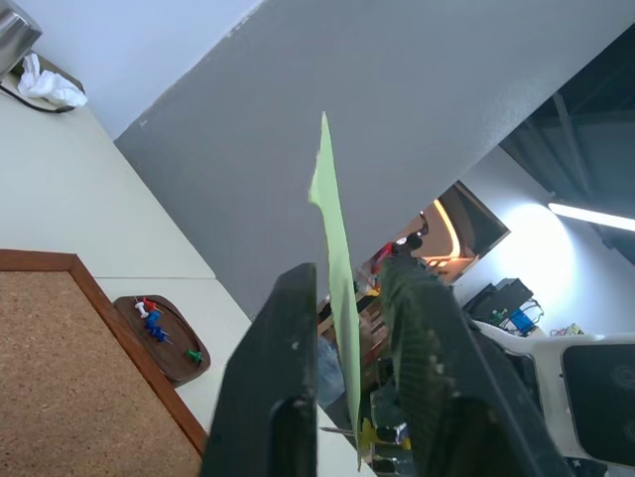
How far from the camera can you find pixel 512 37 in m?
0.840

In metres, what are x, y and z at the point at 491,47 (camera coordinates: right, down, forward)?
(0.377, -0.419, 0.837)

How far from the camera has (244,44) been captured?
78.8cm

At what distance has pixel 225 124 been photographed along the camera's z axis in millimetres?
803

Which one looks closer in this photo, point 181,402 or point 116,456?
point 116,456

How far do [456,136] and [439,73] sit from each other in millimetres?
140

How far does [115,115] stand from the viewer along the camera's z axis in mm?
770

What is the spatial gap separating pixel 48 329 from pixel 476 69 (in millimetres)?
896

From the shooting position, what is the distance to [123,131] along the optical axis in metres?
0.811

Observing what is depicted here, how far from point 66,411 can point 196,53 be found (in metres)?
0.750

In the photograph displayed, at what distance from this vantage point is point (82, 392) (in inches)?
8.83

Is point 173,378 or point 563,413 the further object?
point 173,378

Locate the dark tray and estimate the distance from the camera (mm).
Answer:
(177, 363), 330 mm

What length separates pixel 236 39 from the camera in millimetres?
786

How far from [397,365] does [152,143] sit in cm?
83.6

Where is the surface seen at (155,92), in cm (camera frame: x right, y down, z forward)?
(-32.9, -30.2, 79.1)

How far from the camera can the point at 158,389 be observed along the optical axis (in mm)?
277

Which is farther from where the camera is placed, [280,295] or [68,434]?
[68,434]
